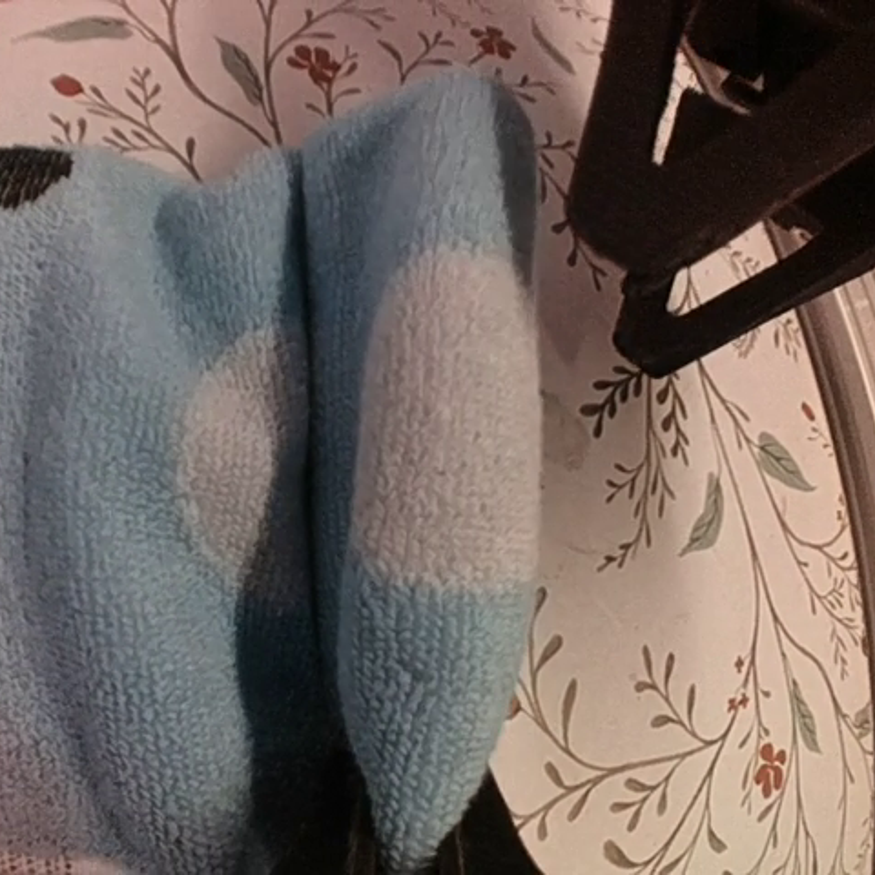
Input: Which direction, right or left, gets the floral table covering @ <688, 733> over to the towel @ <185, 447>?
Output: left
Input: The towel @ <185, 447> doesn't move. Which direction in the frame, up or down, does the floral table covering @ <688, 733> have to travel to reach it?
Output: up
